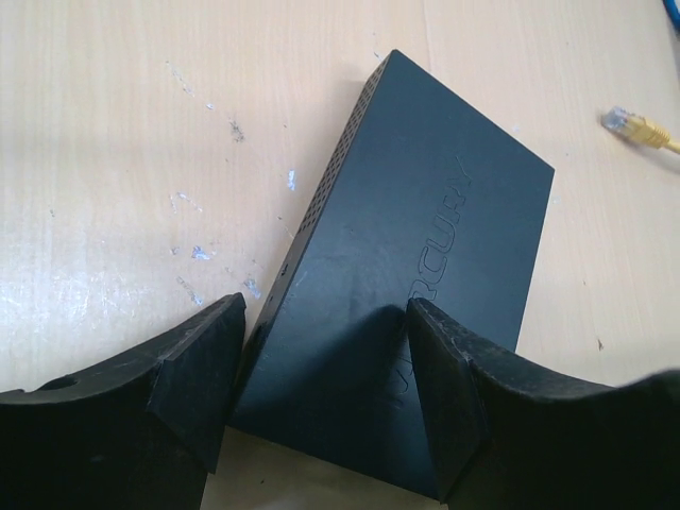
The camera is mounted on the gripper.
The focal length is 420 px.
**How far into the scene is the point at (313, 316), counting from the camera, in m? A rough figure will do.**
I'd say 0.14 meters.

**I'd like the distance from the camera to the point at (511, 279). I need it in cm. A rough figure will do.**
Depth: 17 centimeters.

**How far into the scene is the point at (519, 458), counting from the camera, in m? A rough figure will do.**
It's about 0.06 meters away.

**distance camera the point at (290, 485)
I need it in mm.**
About 150 millimeters.

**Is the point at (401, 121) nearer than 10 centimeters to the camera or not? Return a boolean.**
false

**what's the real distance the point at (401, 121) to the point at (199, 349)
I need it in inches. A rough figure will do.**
4 inches

